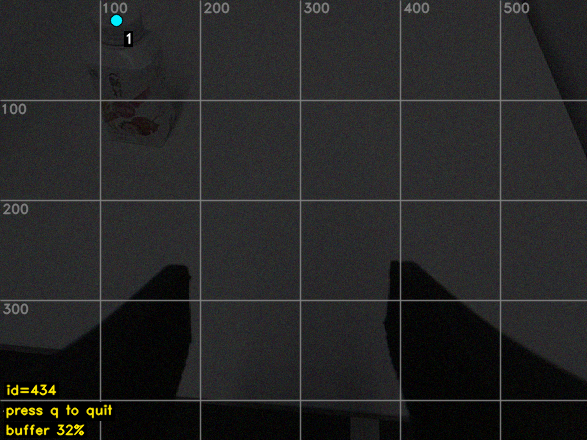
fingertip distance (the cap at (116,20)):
32 centimetres
